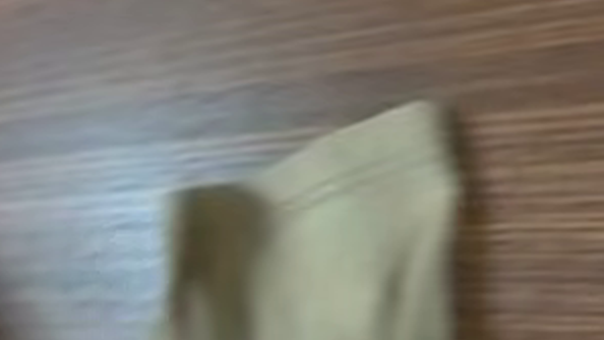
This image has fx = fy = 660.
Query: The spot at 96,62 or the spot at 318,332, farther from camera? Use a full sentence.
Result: From the camera's viewpoint, the farther of the spot at 96,62 and the spot at 318,332 is the spot at 96,62.
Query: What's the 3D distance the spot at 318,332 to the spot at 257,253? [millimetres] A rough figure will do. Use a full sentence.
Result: From the spot at 318,332 to the spot at 257,253 it is 25 mm.
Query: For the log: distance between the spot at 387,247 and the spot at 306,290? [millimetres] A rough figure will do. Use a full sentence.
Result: The distance of the spot at 387,247 from the spot at 306,290 is about 23 mm.
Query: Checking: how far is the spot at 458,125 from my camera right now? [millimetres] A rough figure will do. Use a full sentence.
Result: The depth at the spot at 458,125 is 149 mm.
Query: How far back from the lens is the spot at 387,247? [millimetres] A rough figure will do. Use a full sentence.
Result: The spot at 387,247 lies at roughly 151 mm from the camera.
